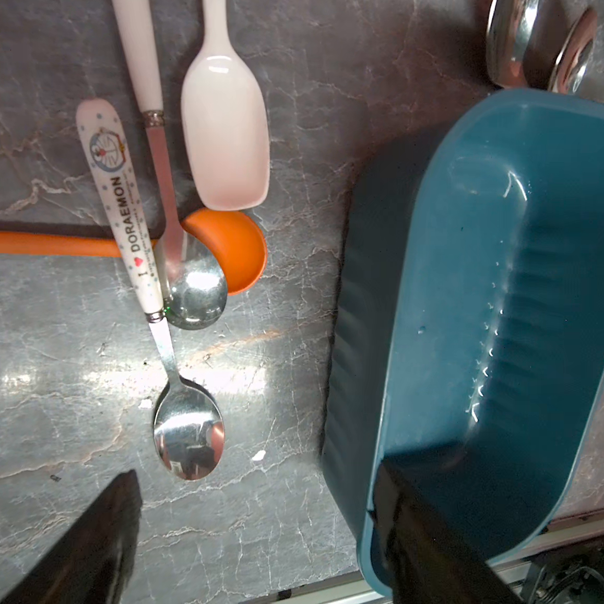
> Scanning this photo from top to bottom, which of the white plastic spoon at pixel (226, 132) or the orange spoon at pixel (226, 231) do you reach last? Format: JSON
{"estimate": "the orange spoon"}
> If a banner gradually covered the image from the top down, which of the orange spoon at pixel (226, 231) or the white plastic spoon at pixel (226, 132) would be hidden first? Format: JSON
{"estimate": "the white plastic spoon"}
